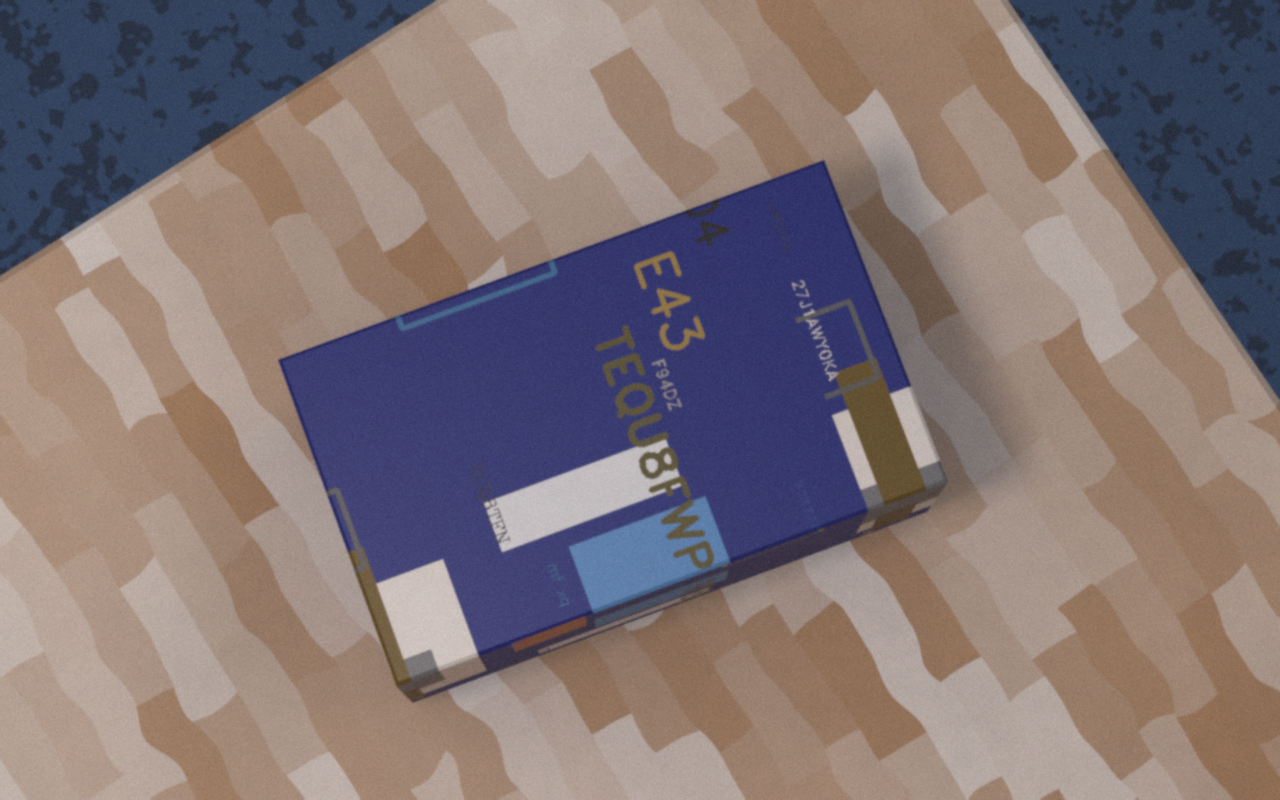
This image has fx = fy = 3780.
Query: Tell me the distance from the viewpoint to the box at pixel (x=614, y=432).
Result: 81.9 cm
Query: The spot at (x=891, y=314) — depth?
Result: 88.6 cm
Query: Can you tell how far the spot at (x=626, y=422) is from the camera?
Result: 81.9 cm
